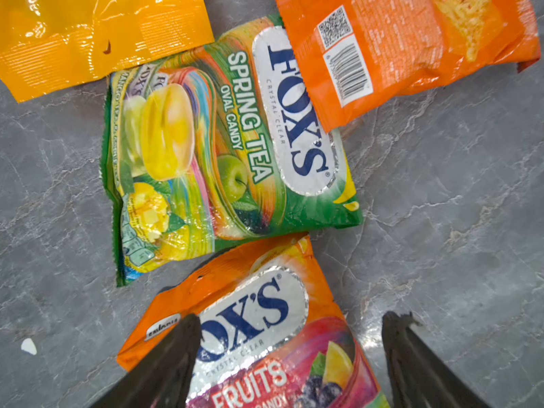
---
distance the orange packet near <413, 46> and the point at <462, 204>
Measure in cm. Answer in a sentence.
They're about 9.2 centimetres apart.
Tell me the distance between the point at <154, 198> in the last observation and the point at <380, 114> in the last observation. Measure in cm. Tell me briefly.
~14.4 centimetres
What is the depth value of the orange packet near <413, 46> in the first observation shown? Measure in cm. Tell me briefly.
Around 11.4 centimetres.
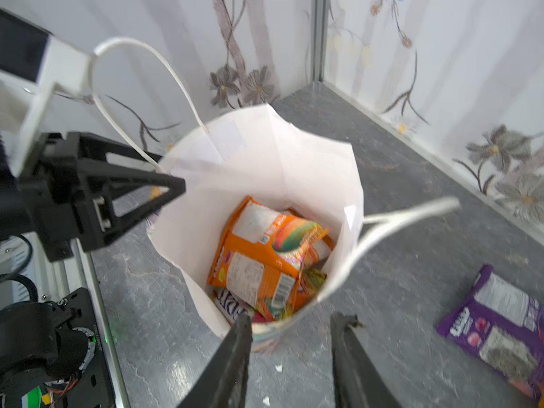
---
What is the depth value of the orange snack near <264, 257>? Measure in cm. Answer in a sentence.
Its depth is about 28.6 centimetres.
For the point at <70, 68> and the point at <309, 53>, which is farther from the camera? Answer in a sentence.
That's the point at <309, 53>.
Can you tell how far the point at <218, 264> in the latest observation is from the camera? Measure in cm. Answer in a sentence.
I'd say 33.6 centimetres.
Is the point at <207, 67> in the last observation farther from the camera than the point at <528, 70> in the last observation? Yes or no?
Yes
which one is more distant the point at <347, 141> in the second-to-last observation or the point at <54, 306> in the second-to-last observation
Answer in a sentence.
The point at <54, 306> in the second-to-last observation sits farther back.
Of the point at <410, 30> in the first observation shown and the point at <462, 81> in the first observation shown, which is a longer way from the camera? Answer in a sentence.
It would be the point at <462, 81> in the first observation shown.
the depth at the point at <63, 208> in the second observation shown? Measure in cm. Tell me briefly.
About 17.2 centimetres from the camera.
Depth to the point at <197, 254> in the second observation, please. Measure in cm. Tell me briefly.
Close to 31.2 centimetres.
